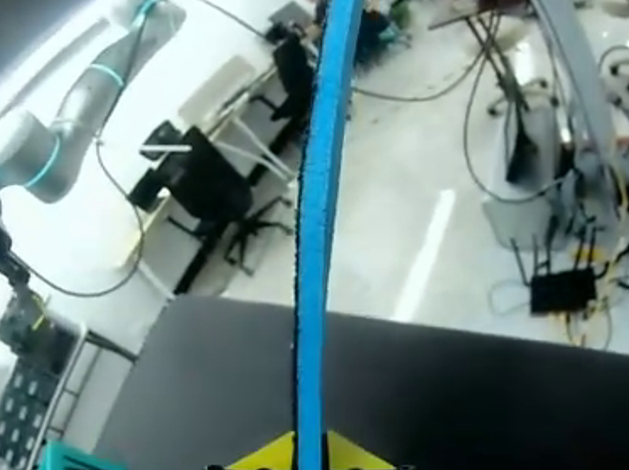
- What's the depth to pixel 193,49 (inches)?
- Depth: 125.3 inches.
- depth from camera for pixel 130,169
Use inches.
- The depth is 108.3 inches.
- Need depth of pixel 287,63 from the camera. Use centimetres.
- That's 272.6 centimetres.
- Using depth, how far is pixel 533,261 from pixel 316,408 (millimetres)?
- I'd say 1037 millimetres.
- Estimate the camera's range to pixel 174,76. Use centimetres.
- Approximately 306.6 centimetres.
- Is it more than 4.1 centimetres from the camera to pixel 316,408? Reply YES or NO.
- YES
